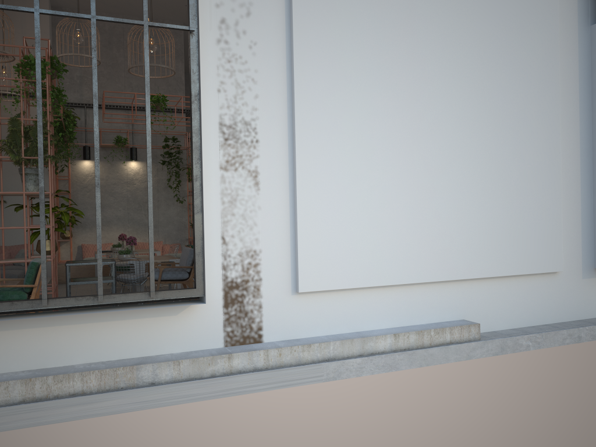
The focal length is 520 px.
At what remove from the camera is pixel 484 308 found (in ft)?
21.8

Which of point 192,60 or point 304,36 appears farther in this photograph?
point 304,36

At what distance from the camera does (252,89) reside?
5.48 meters

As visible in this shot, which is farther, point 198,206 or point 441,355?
point 441,355

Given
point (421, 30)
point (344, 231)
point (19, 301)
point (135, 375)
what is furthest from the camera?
point (421, 30)

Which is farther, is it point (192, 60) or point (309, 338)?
point (309, 338)

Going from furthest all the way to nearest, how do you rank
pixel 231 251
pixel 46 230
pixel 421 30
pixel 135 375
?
1. pixel 46 230
2. pixel 421 30
3. pixel 231 251
4. pixel 135 375

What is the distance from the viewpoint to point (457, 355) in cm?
605

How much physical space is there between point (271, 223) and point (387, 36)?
260 centimetres

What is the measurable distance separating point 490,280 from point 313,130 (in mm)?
3091

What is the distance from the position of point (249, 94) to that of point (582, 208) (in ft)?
16.5

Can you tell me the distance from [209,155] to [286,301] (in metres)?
1.77

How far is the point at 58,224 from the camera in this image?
7576 millimetres

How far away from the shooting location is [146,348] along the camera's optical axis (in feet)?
16.7

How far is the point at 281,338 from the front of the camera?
5.60m

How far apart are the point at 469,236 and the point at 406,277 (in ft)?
3.45

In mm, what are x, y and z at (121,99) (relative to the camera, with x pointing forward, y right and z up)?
(14390, -4909, 3464)

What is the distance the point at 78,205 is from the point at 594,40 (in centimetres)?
1232

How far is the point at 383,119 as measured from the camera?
600 cm

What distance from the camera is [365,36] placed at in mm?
5906

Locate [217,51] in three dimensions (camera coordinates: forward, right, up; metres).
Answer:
(5.33, -0.83, 1.78)

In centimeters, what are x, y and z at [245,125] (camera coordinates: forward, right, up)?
(545, -56, 104)

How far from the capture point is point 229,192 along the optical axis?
538cm
